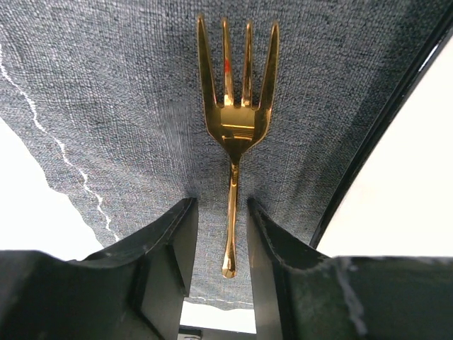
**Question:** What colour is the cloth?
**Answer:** Dark grey

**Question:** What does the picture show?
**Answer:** A gold fork lies on a grey cloth, with dark gripper fingers on either side of its handle.

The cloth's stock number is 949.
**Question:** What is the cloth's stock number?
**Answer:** The cloth's stock number is 949.

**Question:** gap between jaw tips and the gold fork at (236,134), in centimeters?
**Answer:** 5.3

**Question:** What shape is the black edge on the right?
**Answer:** Long and gently curved

